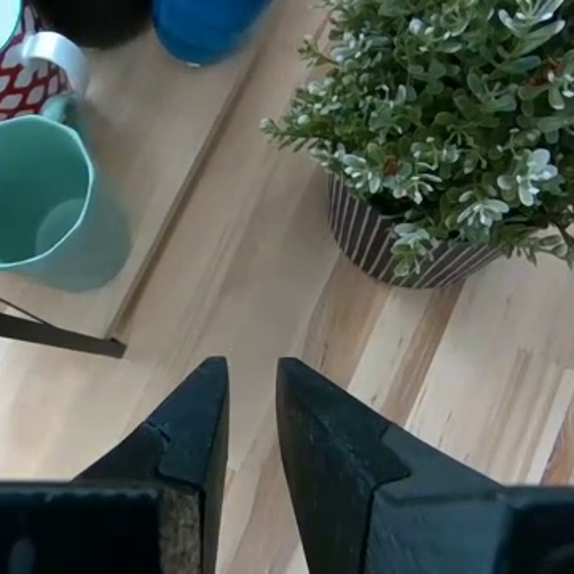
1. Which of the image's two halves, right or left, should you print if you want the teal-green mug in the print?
Left
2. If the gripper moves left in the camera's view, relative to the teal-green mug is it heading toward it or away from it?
Toward it
